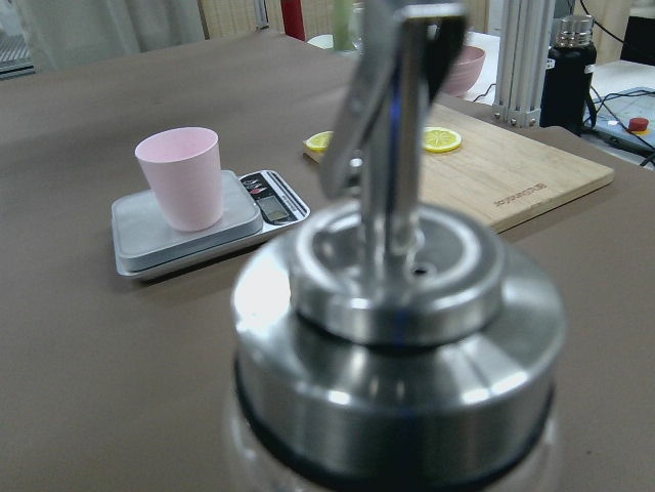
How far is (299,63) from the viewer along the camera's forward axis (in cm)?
115.7

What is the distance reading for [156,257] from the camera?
1.499 ft

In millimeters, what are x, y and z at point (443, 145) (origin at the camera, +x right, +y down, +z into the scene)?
(148, -128, 611)

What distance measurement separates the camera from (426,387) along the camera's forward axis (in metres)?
0.180

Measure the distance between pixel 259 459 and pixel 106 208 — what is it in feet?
1.603

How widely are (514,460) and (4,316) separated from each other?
1.540ft

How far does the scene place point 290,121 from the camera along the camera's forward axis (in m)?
0.820

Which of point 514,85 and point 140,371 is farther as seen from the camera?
point 514,85

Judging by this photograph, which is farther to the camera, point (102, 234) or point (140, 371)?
point (102, 234)

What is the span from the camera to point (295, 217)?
0.509m

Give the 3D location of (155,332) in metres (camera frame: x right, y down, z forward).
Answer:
(-0.152, 0.077, 0.414)

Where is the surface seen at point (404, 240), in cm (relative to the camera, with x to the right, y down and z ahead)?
(3.0, -0.2, 18.9)

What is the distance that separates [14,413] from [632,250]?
53.6cm

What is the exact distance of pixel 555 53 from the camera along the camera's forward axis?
71.5 cm

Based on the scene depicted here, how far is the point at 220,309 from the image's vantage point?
43.1 centimetres

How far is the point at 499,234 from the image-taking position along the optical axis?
0.477 metres

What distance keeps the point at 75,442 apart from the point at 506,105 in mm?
653

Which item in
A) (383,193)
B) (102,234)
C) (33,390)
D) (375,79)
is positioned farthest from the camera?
(102,234)

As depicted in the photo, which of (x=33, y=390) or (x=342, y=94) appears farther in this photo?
(x=342, y=94)

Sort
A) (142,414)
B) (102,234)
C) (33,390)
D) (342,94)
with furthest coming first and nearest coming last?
(342,94) → (102,234) → (33,390) → (142,414)

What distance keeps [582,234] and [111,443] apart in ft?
1.462

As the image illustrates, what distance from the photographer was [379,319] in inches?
7.16

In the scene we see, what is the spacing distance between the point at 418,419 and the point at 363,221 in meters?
0.078
